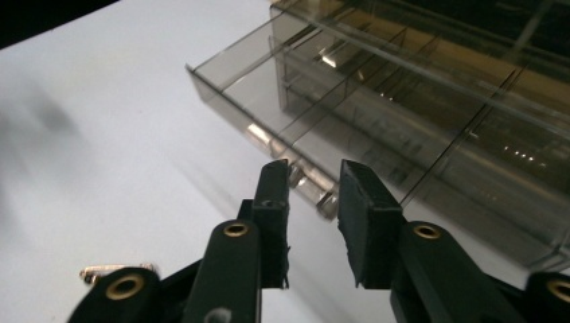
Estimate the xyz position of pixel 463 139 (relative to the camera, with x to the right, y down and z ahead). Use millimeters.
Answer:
(103, -13, 167)

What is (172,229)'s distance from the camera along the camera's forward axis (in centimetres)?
22.7

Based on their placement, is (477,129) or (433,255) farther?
(477,129)

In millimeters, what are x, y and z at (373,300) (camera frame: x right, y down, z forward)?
(56, 89, 186)

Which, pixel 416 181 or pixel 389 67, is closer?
pixel 389 67

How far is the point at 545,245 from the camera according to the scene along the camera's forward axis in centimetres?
16.8

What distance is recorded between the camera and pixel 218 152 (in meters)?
0.268

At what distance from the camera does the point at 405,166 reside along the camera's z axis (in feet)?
0.691

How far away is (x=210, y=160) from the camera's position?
0.263 meters

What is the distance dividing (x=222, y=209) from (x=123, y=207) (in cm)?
8.5

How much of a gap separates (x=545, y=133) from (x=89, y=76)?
43.3 cm

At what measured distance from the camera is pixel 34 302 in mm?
203

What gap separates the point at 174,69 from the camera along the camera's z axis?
34.8 cm

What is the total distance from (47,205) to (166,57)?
212mm

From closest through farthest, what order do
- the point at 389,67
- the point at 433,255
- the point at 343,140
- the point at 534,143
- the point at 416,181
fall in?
the point at 433,255, the point at 534,143, the point at 389,67, the point at 416,181, the point at 343,140

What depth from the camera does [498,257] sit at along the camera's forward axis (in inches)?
7.65

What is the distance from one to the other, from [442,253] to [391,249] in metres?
0.016

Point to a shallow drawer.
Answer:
[269,86]
